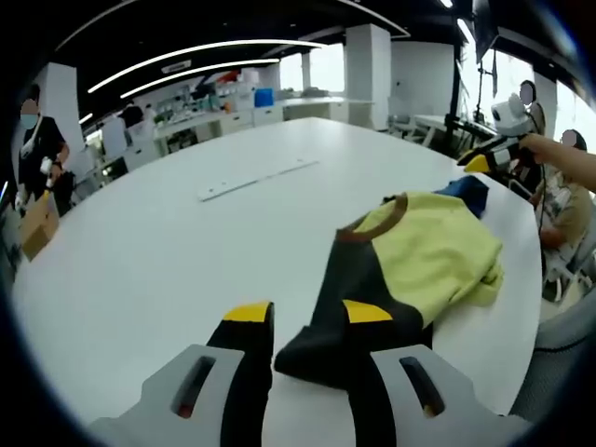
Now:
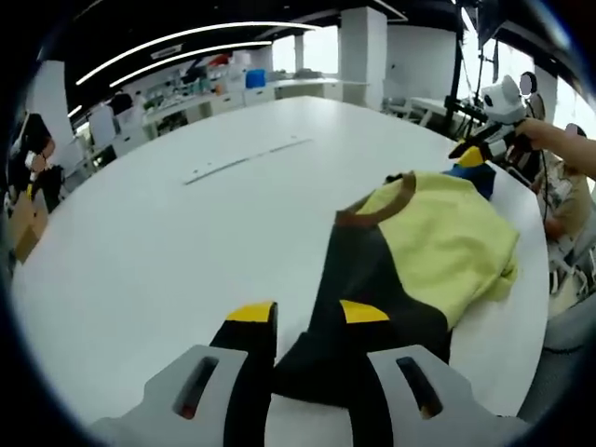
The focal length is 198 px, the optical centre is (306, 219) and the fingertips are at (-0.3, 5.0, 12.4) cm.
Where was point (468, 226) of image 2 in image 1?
[452, 239]
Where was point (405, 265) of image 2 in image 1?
[392, 274]
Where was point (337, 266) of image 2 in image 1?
[335, 275]
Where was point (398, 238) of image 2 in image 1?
[387, 252]
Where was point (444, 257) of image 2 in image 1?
[426, 267]
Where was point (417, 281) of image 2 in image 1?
[402, 287]
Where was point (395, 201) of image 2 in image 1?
[387, 220]
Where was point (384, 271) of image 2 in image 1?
[373, 279]
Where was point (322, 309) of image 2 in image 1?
[322, 308]
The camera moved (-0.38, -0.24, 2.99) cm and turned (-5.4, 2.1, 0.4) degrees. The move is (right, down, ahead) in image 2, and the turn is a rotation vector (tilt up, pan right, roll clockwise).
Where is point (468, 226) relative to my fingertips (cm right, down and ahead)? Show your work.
In image 1: (452, 239)
Lens distortion: too large to triangulate
Depth: about 14.9 cm
Right of the camera: about 16.3 cm
Down from the camera: about 0.7 cm
Offset = (right, down, depth) - fingertips = (16.3, 0.7, 14.9) - (-0.3, 5.0, 12.4) = (16.6, -4.3, 2.5) cm
Would closing now pinch that exact spot? no
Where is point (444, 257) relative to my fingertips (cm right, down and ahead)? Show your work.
In image 1: (426, 267)
Lens distortion: too large to triangulate
Depth: about 14.0 cm
Right of the camera: about 12.1 cm
Down from the camera: about 3.3 cm
Offset = (right, down, depth) - fingertips = (12.1, 3.3, 14.0) - (-0.3, 5.0, 12.4) = (12.4, -1.7, 1.6) cm
Would closing now pinch that exact spot? no
